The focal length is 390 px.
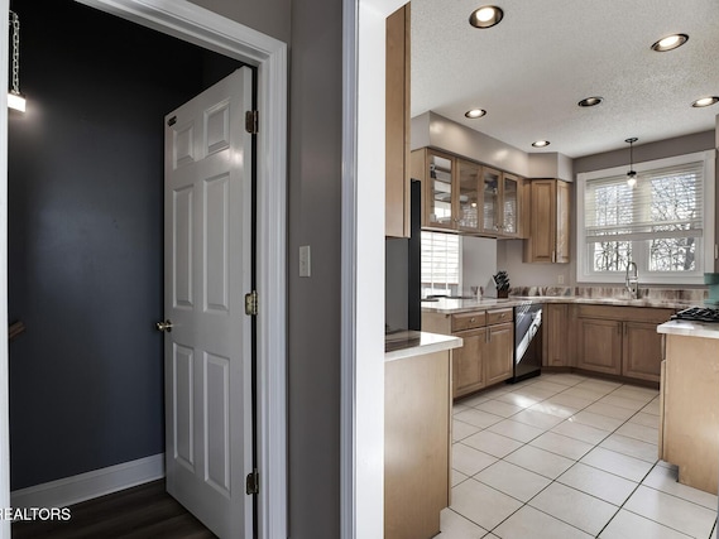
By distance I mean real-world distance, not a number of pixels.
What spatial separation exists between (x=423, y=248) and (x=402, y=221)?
8.81 feet

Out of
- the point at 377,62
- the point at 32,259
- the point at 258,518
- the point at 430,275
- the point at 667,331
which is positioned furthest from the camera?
the point at 430,275

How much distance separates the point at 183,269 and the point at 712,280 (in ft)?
12.2

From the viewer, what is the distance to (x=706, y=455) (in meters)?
2.22

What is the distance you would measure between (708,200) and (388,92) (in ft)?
14.6

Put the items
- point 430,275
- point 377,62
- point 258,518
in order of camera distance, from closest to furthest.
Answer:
point 377,62 < point 258,518 < point 430,275

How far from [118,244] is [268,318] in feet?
4.03

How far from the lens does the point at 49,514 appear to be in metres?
1.97

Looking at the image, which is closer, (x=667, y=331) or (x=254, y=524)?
(x=254, y=524)

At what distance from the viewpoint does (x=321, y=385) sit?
4.72 ft

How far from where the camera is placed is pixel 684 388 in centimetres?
229

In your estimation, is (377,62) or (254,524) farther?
(254,524)

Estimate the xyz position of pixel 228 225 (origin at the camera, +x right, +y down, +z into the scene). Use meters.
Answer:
(-0.58, -0.20, 1.74)

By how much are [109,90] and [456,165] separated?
302 cm

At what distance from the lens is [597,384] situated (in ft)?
14.3

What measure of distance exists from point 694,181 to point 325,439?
16.6 feet

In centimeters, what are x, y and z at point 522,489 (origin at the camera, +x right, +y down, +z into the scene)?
(93, 126, 225)

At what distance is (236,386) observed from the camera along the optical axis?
170cm

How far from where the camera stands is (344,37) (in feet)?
4.31

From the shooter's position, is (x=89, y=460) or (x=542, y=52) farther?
(x=542, y=52)

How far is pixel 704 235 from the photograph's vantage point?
166 inches

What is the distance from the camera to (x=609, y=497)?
7.11 ft

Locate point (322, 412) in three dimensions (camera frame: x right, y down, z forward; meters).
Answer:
(-0.13, 0.52, 1.43)
